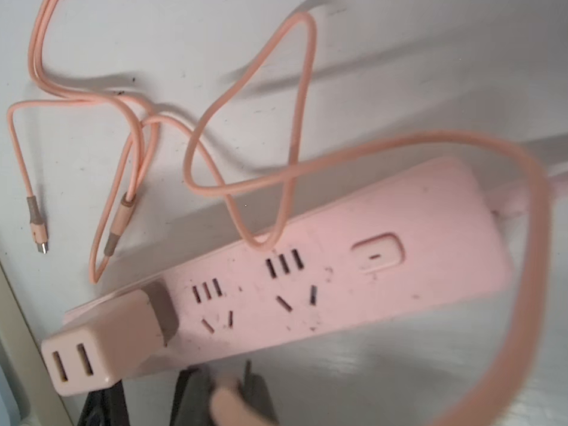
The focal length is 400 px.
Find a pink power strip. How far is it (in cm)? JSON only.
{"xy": [399, 249], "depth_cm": 14.1}
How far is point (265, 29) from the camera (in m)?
0.188
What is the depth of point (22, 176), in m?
0.294
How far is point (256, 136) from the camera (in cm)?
19.6
